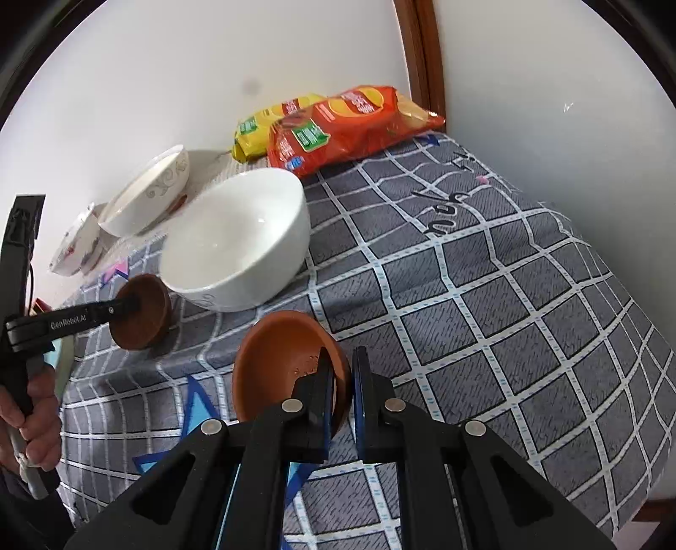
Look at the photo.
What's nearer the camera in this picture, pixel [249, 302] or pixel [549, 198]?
pixel [249, 302]
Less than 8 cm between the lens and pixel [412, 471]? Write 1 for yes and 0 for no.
1
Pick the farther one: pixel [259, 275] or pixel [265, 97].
pixel [265, 97]
